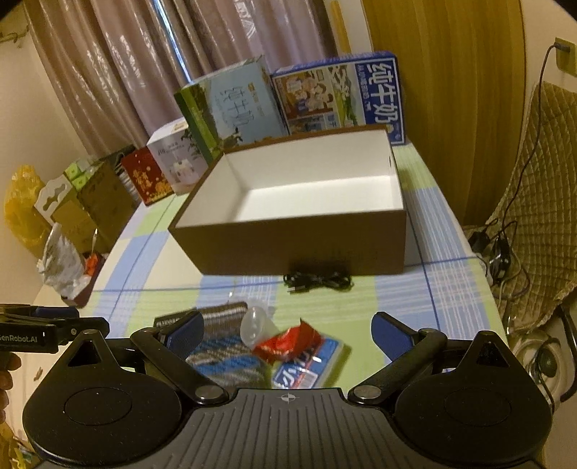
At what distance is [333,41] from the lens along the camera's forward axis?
109.6cm

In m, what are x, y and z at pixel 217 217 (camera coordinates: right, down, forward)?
(-0.141, -0.063, 0.528)

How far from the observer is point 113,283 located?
0.54 metres

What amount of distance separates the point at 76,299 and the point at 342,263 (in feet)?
3.87

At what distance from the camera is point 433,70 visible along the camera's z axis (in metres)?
0.51

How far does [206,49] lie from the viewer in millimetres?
1121

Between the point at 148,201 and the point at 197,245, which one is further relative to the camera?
the point at 148,201

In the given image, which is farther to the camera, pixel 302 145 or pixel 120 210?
pixel 120 210

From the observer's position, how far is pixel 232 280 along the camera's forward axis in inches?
17.63

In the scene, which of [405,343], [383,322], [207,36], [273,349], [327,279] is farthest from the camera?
[207,36]

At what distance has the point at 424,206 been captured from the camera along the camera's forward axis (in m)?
0.43

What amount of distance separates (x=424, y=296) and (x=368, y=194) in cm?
23.9

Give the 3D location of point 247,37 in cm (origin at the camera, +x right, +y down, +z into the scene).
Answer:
(-20.9, -109.4, 106.3)

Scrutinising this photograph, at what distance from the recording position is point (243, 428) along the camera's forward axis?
0.148 ft

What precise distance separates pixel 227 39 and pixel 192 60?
224mm

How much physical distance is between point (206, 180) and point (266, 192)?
14.6cm

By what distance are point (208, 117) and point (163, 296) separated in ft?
1.30

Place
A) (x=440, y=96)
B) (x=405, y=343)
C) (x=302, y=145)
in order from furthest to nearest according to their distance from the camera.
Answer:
(x=440, y=96) → (x=302, y=145) → (x=405, y=343)

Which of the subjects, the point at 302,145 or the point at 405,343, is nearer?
the point at 405,343

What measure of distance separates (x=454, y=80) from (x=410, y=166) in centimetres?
33.3

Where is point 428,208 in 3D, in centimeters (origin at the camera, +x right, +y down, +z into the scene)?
(24.8, -7.2, 42.7)

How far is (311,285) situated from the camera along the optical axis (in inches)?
15.61

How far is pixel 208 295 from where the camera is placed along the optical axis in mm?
441
